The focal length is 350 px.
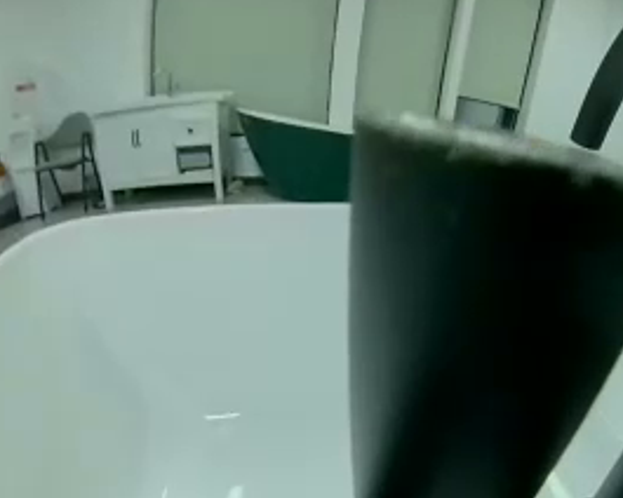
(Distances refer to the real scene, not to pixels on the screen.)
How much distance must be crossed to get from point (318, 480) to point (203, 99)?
2.83m

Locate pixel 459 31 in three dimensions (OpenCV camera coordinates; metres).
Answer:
(1.169, -2.087, 3.053)

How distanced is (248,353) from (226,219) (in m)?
0.27

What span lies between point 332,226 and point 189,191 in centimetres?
269.3

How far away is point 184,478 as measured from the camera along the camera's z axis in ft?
1.96

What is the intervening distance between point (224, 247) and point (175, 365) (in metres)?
0.24

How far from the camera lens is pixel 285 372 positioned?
0.70m

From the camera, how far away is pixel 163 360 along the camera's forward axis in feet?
2.28

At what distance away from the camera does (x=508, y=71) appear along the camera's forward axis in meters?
3.16

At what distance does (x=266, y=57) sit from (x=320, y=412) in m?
3.30

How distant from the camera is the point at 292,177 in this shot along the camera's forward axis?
9.738 feet

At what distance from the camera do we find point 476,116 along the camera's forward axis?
3.35 metres

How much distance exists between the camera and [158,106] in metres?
2.84

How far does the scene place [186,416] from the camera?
2.260 feet

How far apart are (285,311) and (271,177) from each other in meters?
2.41

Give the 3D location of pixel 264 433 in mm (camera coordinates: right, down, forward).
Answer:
(-111, 349, 665)

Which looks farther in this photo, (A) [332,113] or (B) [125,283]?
(A) [332,113]

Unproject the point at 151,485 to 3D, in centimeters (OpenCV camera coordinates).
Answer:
(-32.8, 40.0, 58.9)

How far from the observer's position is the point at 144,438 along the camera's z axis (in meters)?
0.65

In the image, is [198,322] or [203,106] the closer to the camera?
[198,322]
